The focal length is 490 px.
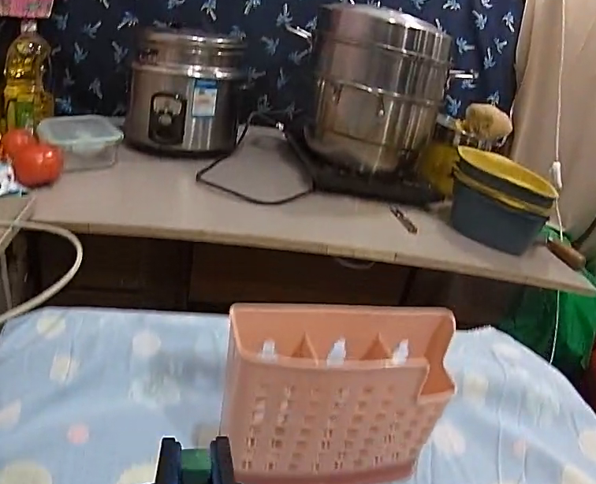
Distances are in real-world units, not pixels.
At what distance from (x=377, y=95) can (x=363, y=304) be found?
15.77 inches

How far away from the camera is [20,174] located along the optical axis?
2.348 ft

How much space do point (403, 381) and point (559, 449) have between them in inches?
11.52

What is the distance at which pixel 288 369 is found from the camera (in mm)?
307

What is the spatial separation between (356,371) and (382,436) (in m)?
0.084

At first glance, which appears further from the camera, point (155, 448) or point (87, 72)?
point (87, 72)

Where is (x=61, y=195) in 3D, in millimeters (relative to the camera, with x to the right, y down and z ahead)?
(-385, -88, 736)

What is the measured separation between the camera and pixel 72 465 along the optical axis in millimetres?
338

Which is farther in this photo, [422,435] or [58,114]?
[58,114]

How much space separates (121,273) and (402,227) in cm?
52.1

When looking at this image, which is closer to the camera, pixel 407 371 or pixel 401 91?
pixel 407 371

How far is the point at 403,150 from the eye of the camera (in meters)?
0.953

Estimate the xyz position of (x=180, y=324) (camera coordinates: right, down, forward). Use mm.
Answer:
(-124, 87, 499)

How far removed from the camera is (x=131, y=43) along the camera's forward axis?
1104mm

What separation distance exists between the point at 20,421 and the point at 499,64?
4.244 ft

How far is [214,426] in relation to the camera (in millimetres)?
420

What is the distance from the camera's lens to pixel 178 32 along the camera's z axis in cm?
87.8

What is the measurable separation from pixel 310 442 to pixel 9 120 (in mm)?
908

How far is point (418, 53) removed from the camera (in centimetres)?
84.3

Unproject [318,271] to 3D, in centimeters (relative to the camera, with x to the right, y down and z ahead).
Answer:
(3.7, 5.3, 88.7)

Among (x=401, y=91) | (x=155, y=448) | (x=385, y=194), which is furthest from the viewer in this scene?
(x=385, y=194)

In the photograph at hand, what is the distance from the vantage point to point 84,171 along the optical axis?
0.836 meters

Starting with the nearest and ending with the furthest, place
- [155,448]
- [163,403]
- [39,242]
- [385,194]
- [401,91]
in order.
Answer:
[155,448]
[163,403]
[39,242]
[401,91]
[385,194]
